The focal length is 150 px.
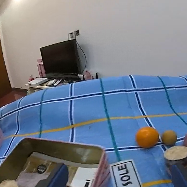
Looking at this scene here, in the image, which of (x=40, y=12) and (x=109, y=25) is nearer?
(x=109, y=25)

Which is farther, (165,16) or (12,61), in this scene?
(12,61)

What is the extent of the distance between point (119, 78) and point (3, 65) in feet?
14.224

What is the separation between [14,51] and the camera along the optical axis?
3.129 metres

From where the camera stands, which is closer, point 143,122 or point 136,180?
point 136,180

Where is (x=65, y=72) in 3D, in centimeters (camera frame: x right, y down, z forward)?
(-38.7, -29.2, 196.1)

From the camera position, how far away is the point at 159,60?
1255mm

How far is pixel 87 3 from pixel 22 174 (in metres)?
1.788

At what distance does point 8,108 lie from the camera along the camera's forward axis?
382 mm

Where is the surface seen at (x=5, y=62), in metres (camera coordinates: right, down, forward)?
(-2.580, -1.027, 3.708)

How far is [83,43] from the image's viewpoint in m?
1.764

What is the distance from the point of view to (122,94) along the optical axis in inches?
13.59

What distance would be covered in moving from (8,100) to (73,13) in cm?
275.0

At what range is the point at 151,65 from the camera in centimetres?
132.6

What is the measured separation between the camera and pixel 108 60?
1.619 metres

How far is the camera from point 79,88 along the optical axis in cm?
37.6

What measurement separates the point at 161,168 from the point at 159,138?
0.069 m
